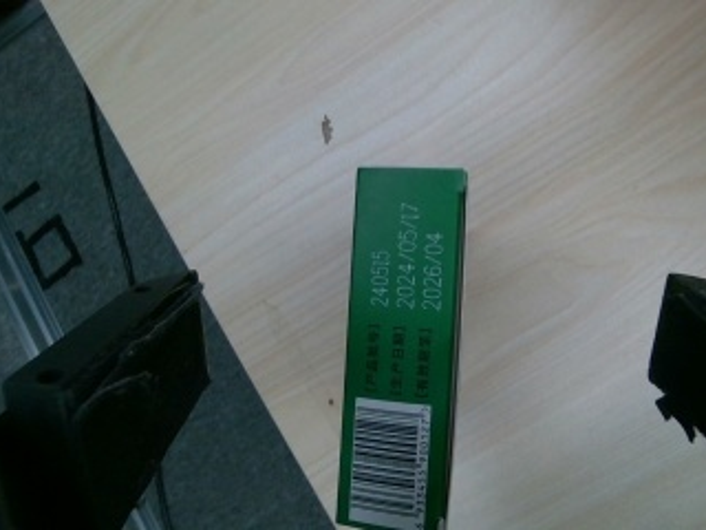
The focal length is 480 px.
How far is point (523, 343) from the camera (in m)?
0.250
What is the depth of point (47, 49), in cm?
101.4
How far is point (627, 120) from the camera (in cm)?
24.6
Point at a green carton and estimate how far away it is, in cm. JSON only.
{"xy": [398, 407], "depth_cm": 11.9}
